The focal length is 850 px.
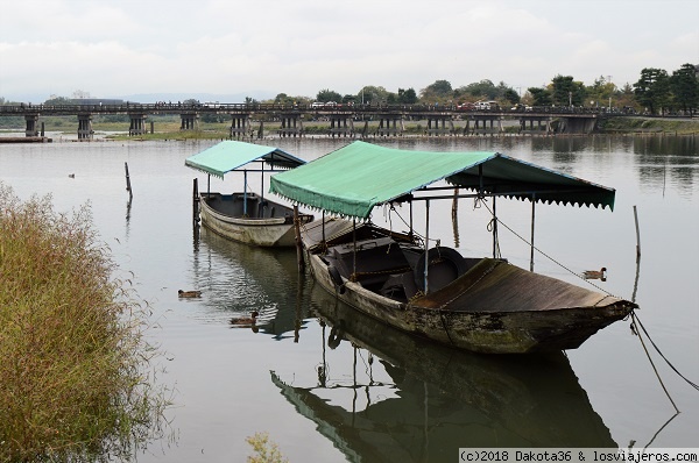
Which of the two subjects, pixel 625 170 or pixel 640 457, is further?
pixel 625 170

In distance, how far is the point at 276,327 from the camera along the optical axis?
1802cm

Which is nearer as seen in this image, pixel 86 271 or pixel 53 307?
pixel 53 307

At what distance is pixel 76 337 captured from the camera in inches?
475

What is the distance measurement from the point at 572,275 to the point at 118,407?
14.2m

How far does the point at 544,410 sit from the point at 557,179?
525 cm

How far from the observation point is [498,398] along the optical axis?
13.5 m

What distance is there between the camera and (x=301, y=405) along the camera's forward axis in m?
13.3

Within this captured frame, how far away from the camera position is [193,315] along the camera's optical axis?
1850cm

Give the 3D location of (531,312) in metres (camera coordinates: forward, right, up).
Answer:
(13.13, 2.82, -1.25)

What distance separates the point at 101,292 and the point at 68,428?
421cm

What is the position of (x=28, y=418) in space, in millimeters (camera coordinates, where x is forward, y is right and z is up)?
(9672, -3651, -2127)

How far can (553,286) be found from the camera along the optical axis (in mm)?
14031

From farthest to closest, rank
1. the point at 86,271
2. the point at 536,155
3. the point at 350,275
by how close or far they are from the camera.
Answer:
1. the point at 536,155
2. the point at 350,275
3. the point at 86,271

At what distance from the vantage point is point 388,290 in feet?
57.1

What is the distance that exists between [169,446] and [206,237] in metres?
19.0

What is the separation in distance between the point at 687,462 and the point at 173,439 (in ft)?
22.7

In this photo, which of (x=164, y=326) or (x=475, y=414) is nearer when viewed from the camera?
(x=475, y=414)

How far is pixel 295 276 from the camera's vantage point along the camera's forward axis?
23297 mm

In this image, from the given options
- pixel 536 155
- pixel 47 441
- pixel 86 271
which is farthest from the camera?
pixel 536 155

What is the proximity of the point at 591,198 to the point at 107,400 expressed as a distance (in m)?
10.1

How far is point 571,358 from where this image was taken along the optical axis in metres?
15.3

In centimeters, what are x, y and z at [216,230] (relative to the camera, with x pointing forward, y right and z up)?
(3017, -473, 2)
